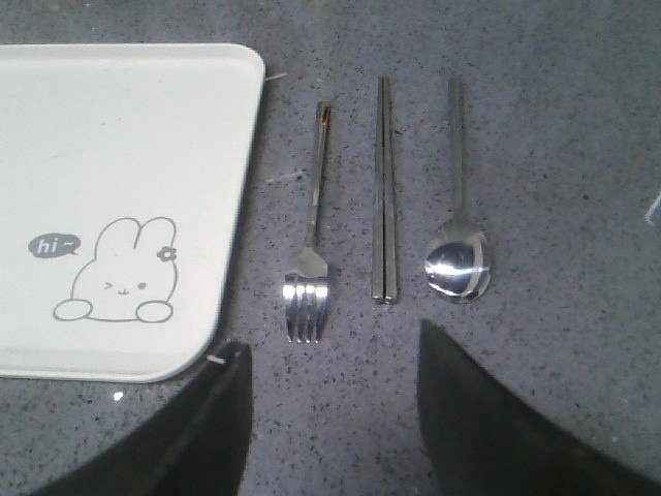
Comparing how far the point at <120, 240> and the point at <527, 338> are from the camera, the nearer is the point at <527, 338>.
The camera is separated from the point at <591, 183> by 0.318 meters.
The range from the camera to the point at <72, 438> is 0.250 meters.
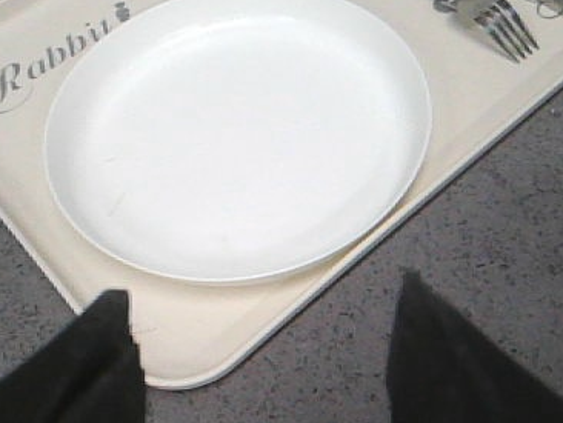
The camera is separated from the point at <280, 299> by 0.317 meters.
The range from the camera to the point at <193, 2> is 0.408 meters.
